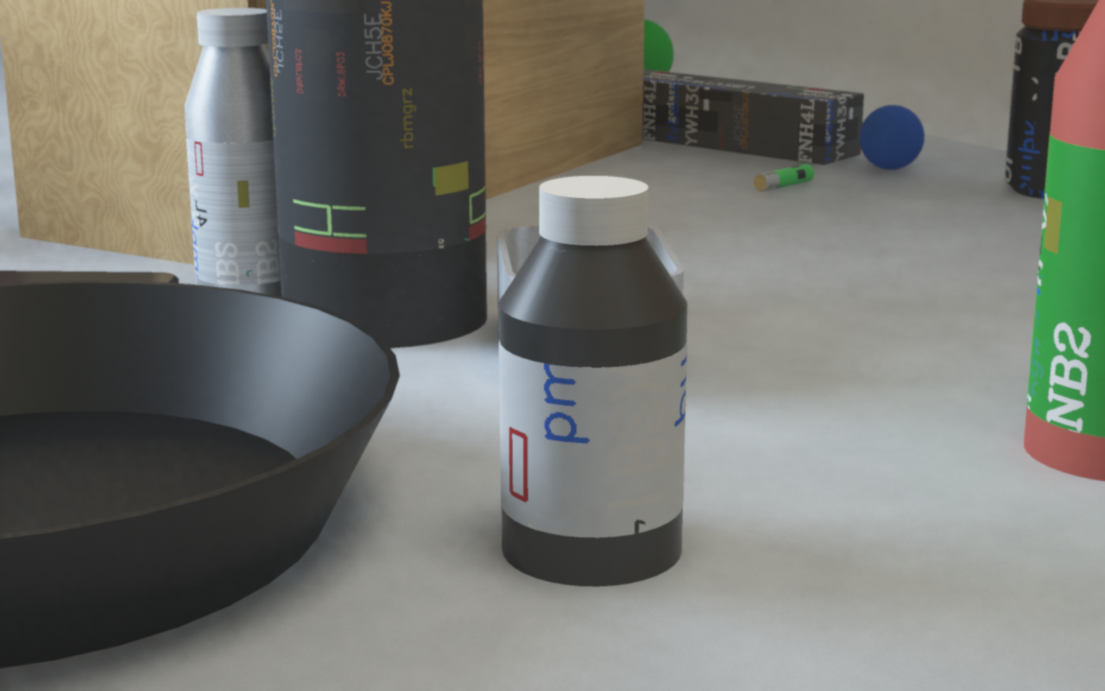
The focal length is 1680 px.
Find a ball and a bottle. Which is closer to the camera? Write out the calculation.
Ball: at (892, 136), depth ~ 101.7 cm
Bottle: at (592, 393), depth ~ 45.2 cm
Compare the depths: 45.2 < 101.7
Answer: bottle
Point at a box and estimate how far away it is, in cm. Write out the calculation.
Pixel: (752, 117)
Edge pixels: (643, 107), (859, 130)
Apparent span = sqrt((859 - 643)**2 + (130 - 107)**2) = 217 px
Real span ~ 14.9 cm
Distance from the camera = focal length * real span / apparent span = 1680 * 14.9 / 217 = 115.4 cm
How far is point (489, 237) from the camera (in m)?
0.869
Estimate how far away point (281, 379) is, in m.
0.576
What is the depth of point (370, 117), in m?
0.656
